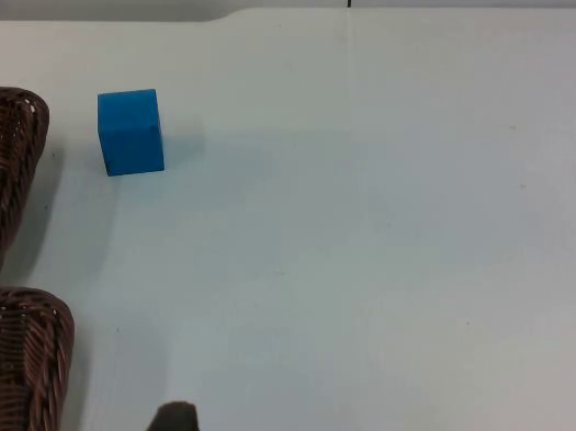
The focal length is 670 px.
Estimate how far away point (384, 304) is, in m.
0.47
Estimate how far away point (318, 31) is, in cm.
70.7
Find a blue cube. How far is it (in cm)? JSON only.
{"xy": [130, 115], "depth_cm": 54.4}
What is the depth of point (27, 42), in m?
0.71
